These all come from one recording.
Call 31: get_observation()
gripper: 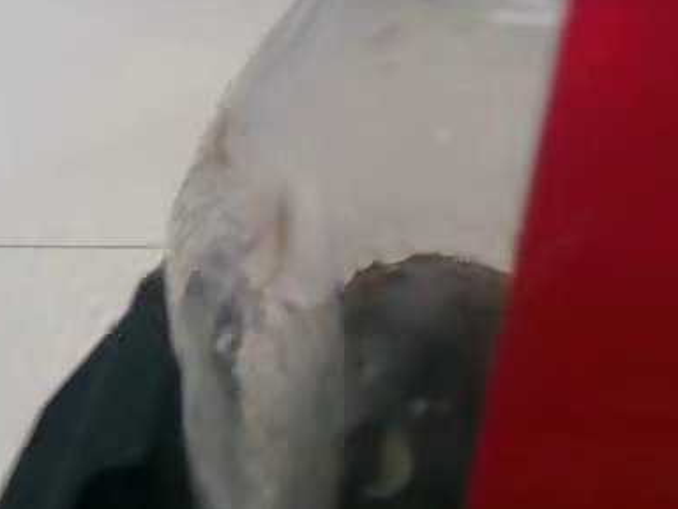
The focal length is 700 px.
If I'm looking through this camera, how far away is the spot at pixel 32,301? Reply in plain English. Close to 19.6 cm.
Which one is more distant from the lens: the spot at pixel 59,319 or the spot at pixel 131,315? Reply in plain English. Looks like the spot at pixel 59,319.
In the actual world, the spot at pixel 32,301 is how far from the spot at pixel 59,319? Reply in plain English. They're about 1.1 cm apart.
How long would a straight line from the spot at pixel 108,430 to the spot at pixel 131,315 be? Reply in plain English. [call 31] Estimated: 1.4 cm.
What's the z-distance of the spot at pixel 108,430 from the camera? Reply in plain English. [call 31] Its depth is about 6.4 cm.
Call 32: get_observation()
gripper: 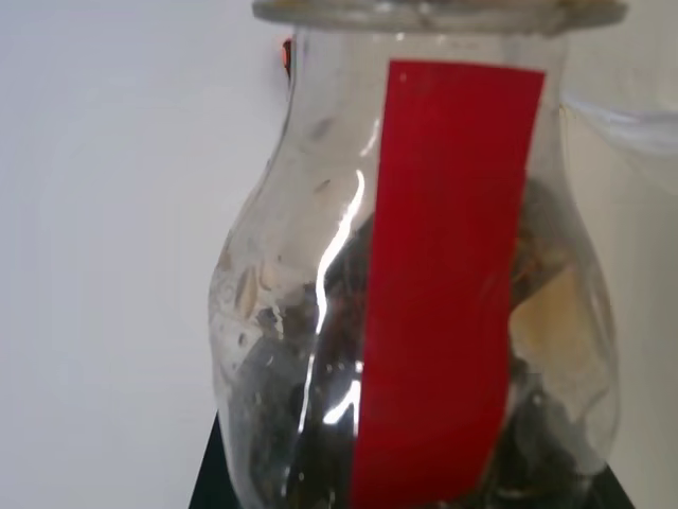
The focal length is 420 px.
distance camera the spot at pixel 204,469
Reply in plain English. About 6.4 cm.
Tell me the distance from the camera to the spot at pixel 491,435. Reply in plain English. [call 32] Depth: 7.4 cm.
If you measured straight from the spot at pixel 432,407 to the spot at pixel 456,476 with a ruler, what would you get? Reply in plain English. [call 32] roughly 3.3 cm
